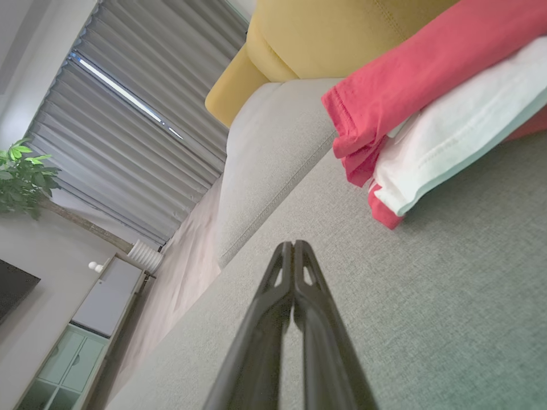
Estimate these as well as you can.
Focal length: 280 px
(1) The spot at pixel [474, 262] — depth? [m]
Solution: Approximately 0.141 meters
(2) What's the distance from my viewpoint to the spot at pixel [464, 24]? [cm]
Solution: Approximately 17.8 centimeters
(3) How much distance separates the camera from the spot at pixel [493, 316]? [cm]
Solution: Approximately 11.9 centimeters
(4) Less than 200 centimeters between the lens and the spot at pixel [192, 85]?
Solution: No
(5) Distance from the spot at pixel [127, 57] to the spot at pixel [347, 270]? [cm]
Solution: Approximately 383.7 centimeters
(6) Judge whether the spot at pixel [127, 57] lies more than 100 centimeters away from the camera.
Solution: Yes
